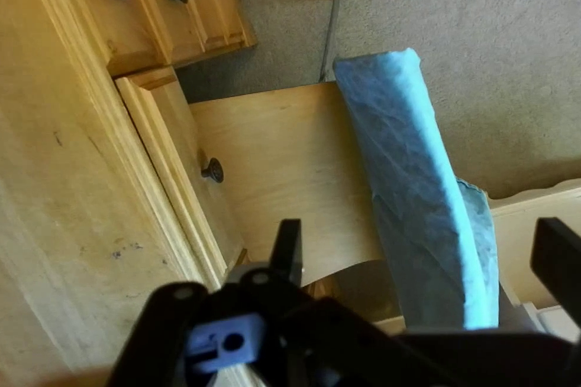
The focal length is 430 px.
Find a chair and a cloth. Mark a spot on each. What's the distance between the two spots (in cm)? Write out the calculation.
Chair: pixel (288, 162), depth ≈ 78.6 cm
Cloth: pixel (409, 156), depth ≈ 41.3 cm
Gap in the image plane ≈ 15.8 cm
Depth gap = 78.6 − 41.3 = 37.3 cm
Distance = √(gap in the image plane² + depth gap²) = √(15.8² + 37.3²) = 40.5 cm
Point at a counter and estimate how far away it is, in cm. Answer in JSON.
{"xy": [45, 109], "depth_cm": 39.7}
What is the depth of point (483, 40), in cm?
106.5
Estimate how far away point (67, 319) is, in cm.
47.9
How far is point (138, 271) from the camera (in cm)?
45.6
